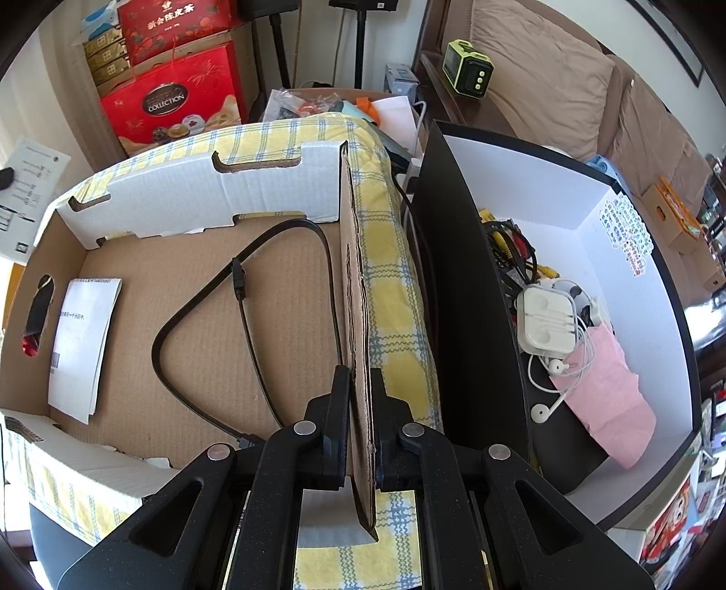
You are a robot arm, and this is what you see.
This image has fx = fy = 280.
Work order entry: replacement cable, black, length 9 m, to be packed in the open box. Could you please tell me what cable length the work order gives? 9 m
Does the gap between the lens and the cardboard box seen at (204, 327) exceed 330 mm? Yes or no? No
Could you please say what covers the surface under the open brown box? A yellow and blue checked cloth
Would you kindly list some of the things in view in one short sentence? There are open boxes, a black cable, white earphones, a pink cloth, a folded paper and a sofa with cushions.
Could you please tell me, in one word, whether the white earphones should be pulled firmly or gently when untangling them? Gently
